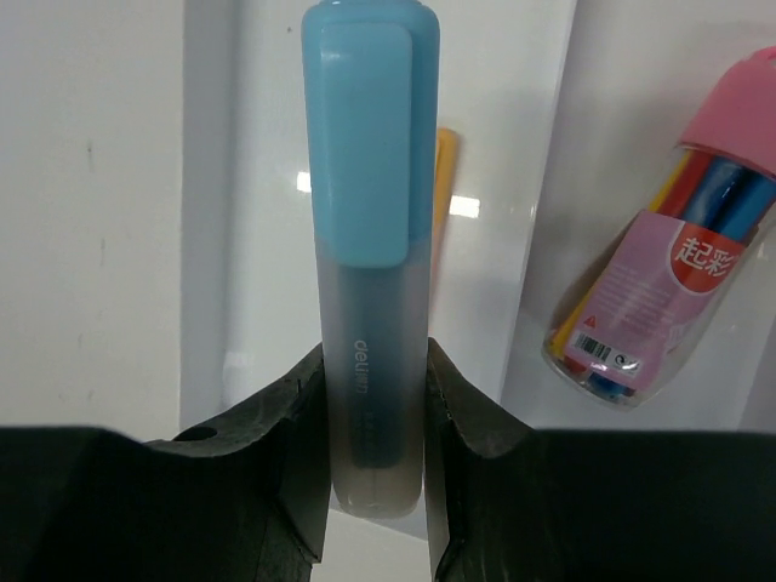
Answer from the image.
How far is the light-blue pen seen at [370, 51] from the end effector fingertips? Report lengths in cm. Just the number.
9.5

